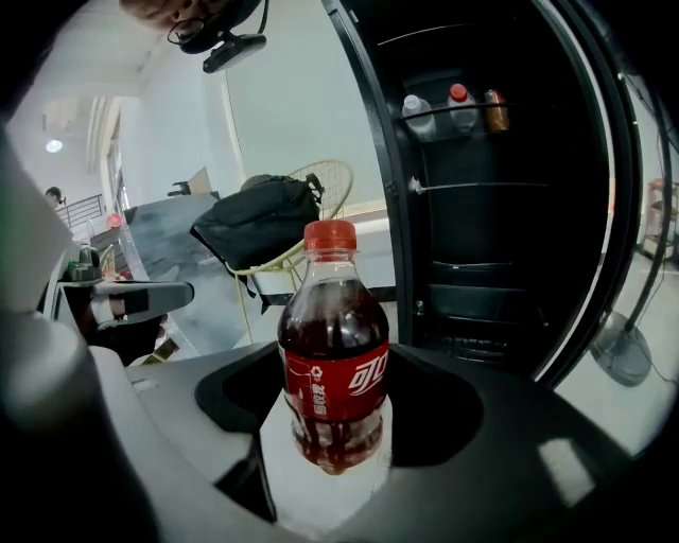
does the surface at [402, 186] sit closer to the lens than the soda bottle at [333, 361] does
no
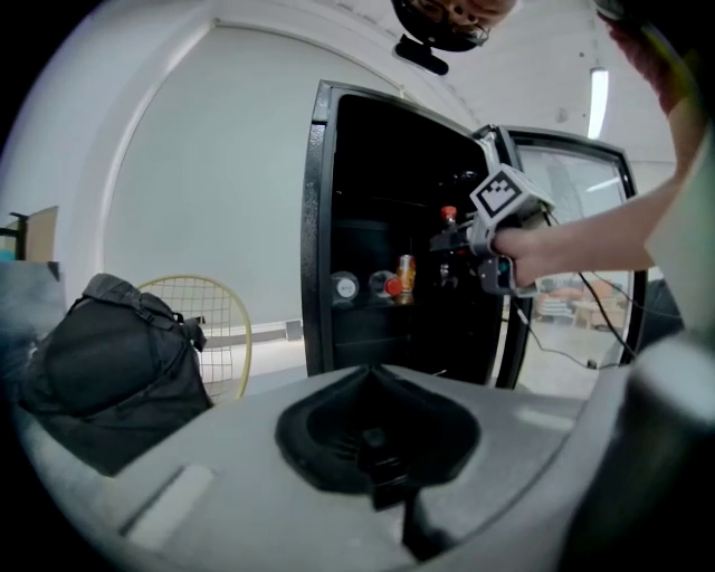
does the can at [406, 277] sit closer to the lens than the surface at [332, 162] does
no
